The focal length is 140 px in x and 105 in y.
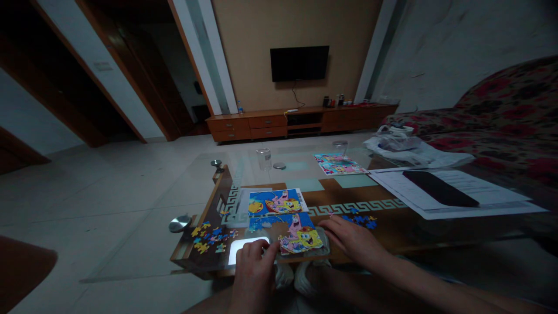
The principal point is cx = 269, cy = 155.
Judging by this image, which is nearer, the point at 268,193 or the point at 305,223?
the point at 305,223

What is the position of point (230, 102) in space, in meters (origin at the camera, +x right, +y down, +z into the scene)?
(-0.512, -0.915, 1.773)

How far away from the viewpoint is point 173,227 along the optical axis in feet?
1.166

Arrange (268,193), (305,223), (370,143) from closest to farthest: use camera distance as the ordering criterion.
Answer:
(305,223) → (268,193) → (370,143)

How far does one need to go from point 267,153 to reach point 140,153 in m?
2.147

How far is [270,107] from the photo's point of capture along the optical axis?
1.903 meters

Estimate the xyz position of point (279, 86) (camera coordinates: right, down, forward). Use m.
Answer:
(0.131, -1.186, 1.770)

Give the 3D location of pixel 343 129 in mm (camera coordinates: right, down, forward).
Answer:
(1011, -469, 1870)

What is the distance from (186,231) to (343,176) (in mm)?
553

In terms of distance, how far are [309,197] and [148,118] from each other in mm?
2429

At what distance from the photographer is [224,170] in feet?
2.424

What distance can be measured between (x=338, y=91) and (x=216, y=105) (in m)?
1.717

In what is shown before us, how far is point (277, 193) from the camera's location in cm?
43.3

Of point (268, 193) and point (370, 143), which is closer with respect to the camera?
point (268, 193)

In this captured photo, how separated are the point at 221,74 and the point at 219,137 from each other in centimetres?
95.8

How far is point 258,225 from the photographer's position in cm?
33.6

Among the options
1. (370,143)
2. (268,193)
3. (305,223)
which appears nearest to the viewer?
(305,223)

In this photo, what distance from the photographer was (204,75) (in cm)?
154.9

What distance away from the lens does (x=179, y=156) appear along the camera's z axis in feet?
5.541

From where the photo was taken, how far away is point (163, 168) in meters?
1.411

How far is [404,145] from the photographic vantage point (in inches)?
21.74

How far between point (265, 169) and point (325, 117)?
58.15 inches
